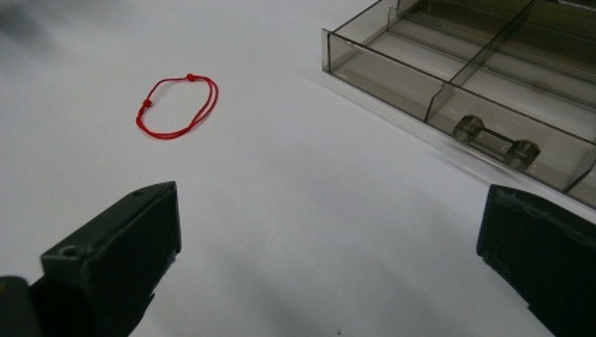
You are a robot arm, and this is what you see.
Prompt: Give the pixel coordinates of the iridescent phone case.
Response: I'd need a view that shows the iridescent phone case, and this one doesn't.

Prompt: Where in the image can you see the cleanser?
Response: The camera can't see the cleanser from here.

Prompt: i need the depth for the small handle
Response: Looks like 0.149 m.

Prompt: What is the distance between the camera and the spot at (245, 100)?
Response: 0.195 m or so.

